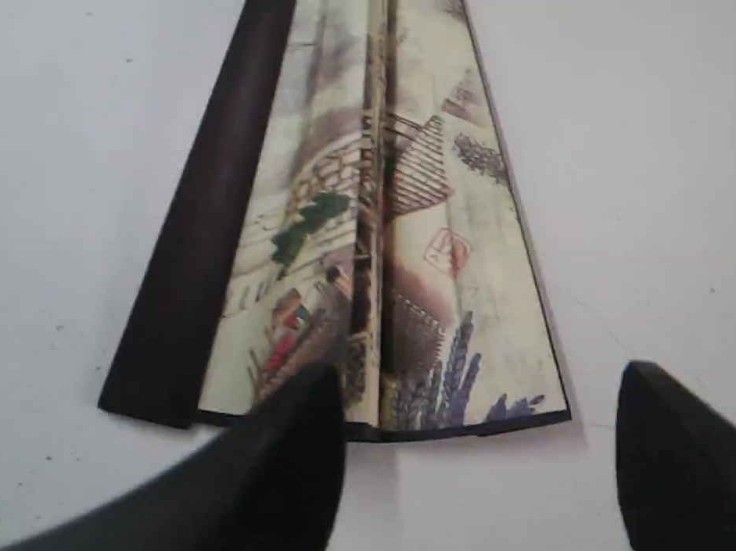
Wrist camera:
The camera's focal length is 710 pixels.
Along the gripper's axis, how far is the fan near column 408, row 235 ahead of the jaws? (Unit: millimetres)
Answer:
Roughly 137 millimetres.
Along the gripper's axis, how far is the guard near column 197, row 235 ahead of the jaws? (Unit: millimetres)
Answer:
Roughly 130 millimetres.
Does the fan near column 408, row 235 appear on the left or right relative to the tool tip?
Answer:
Pretty sure it's left.
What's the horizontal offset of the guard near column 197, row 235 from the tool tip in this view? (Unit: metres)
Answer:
0.095 metres left or so.
